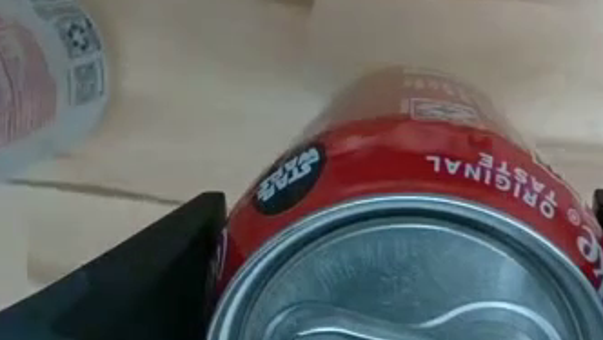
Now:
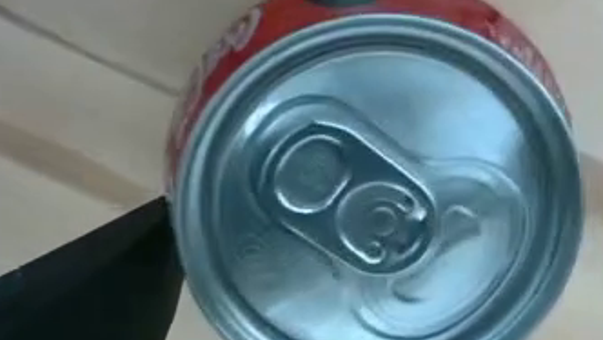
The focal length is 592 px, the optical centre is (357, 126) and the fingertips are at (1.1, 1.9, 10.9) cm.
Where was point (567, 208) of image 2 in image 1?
[596, 321]
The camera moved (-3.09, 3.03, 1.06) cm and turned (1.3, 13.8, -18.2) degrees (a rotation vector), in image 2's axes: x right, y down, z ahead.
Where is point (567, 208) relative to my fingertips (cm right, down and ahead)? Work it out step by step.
Same point in image 1: (596, 321)
Lens distortion: small
With the camera's turn undone = (596, 321) rotated by (-1.3, -13.8, 18.2) degrees = (376, 366)
Parallax in x = 376 - 567 = -191 px
Pixels from centre = 376 - 357 = 19 px
Depth = (focal length * move right - pixels from centre * move ahead) / parallax = (592 * (-3.09) - 19 * 1.06) / (-191) = (-1829.28 - 20.14) / (-191) = -1849.42 / (-191) = 9.7 cm
Right of the camera = (x - centre x) * depth / focal length = (567 - 357) * 9.7 / 592 = 3.4 cm
Down from the camera = (y - centre y) * depth / focal length = (208 - 126) * 9.7 / 592 = 1.3 cm
Offset = (right, down, depth) - fingertips = (3.4, 1.3, 9.7) - (1.1, 1.9, 10.9) = (2.3, -0.6, -1.2) cm
Between the fingers? maybe
